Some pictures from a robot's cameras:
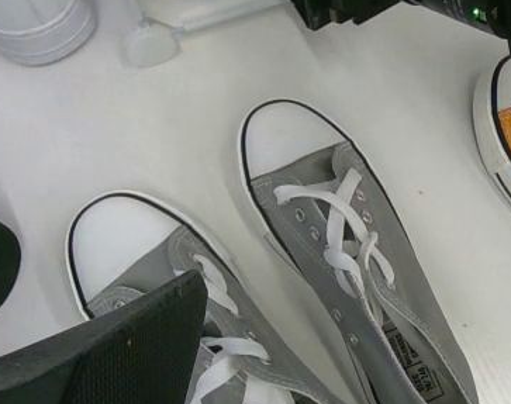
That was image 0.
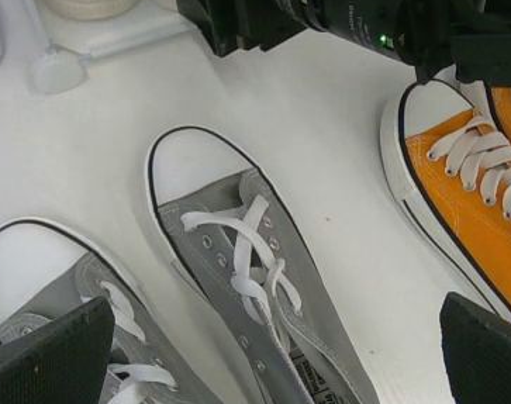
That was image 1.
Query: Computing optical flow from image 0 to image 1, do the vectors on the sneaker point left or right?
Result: left
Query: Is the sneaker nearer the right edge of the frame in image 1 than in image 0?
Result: no
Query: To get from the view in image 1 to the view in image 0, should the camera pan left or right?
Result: left
